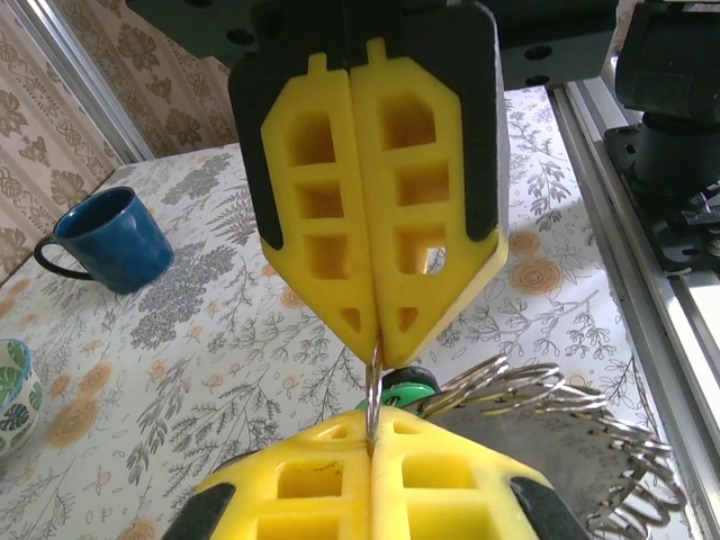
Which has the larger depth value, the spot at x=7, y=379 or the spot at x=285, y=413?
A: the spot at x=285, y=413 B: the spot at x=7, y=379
B
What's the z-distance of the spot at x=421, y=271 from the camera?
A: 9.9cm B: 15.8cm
A
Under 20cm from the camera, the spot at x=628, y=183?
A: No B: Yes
A
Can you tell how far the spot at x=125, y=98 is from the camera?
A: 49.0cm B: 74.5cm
B
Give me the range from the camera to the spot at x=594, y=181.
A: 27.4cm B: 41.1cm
B
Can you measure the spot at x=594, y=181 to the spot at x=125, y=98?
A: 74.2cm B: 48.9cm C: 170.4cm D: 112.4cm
A
